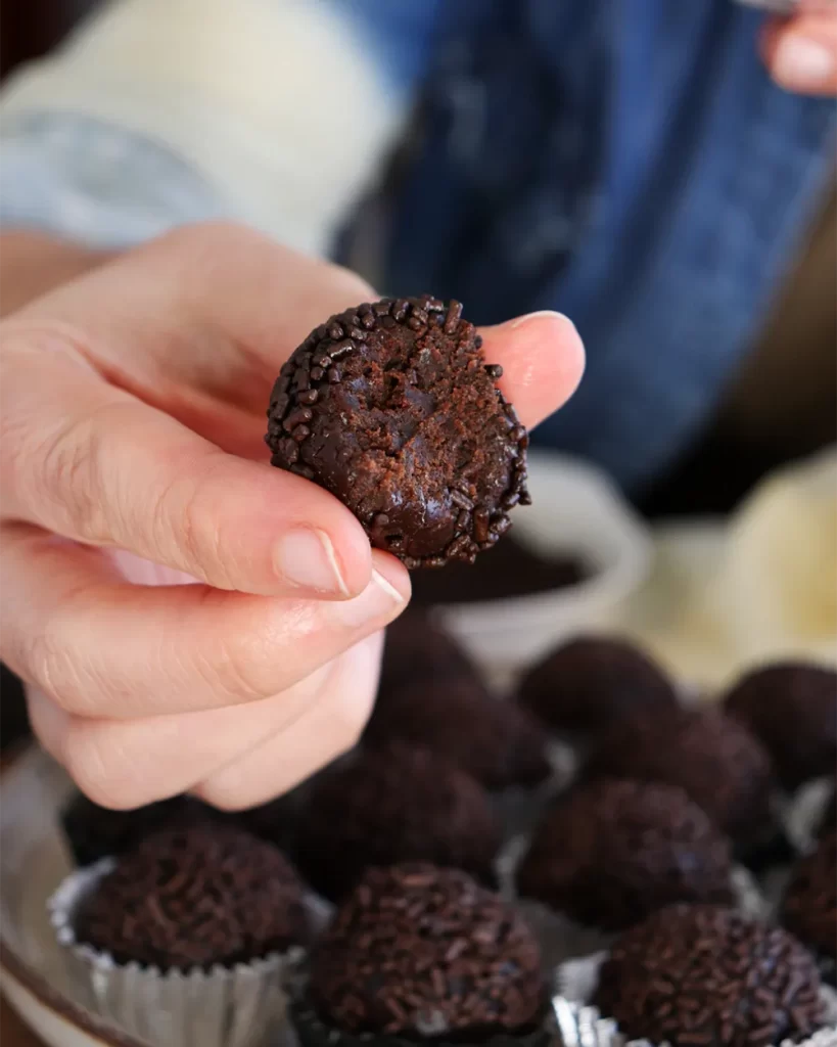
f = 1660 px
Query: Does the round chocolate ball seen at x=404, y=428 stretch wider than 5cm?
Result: Nope.
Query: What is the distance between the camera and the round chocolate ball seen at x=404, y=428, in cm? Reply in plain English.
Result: The camera is separated from the round chocolate ball seen at x=404, y=428 by 17.5cm.
